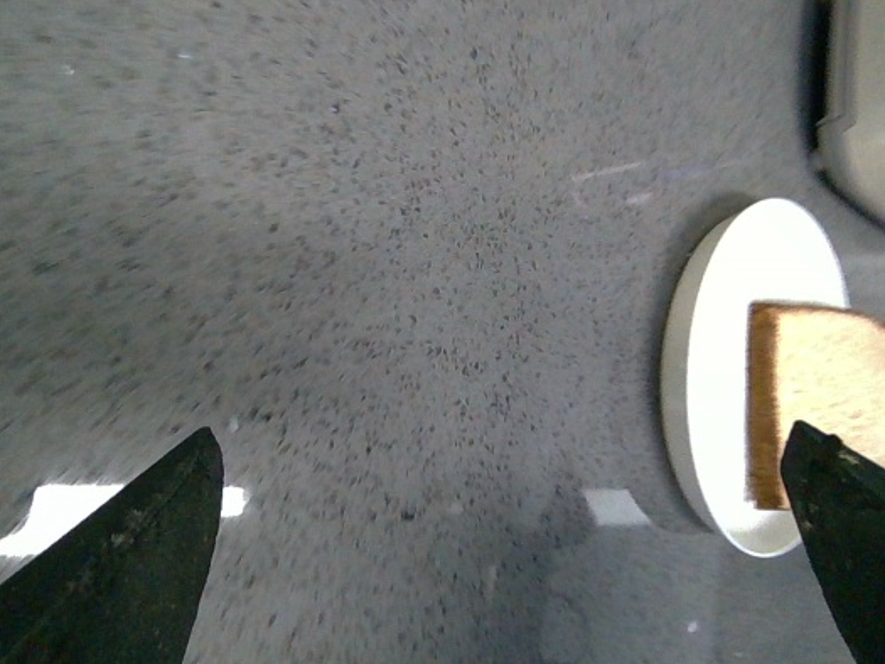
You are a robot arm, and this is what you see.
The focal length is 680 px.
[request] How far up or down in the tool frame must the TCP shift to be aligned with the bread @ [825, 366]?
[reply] down 128 millimetres
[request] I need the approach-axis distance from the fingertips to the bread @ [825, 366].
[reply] 215 millimetres
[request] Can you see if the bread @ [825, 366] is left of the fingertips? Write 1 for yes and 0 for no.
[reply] 0
